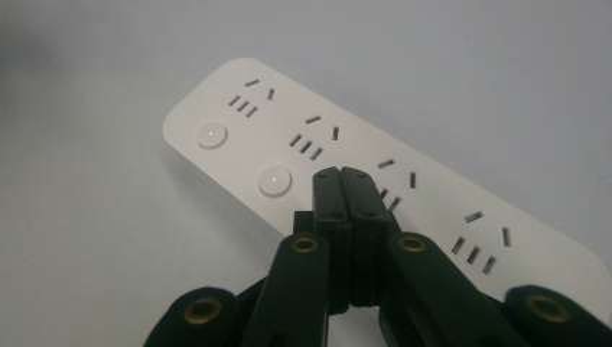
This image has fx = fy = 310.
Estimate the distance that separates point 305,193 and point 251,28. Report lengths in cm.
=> 15.8 cm
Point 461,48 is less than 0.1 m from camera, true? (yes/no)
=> no
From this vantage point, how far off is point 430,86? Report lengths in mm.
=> 198 mm
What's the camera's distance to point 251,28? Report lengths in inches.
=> 9.3 in
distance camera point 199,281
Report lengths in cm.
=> 15.8 cm
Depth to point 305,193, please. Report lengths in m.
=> 0.139 m
